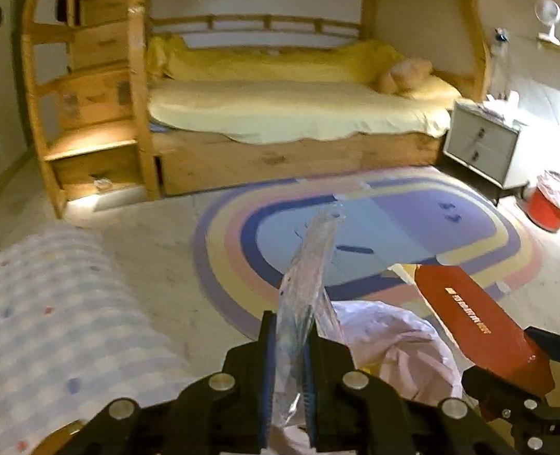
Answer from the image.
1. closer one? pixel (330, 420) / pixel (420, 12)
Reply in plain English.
Pixel (330, 420) is nearer.
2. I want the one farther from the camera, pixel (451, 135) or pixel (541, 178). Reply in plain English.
Pixel (451, 135) is the more distant one.
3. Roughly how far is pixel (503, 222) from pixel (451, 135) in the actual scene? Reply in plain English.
About 57 centimetres apart.
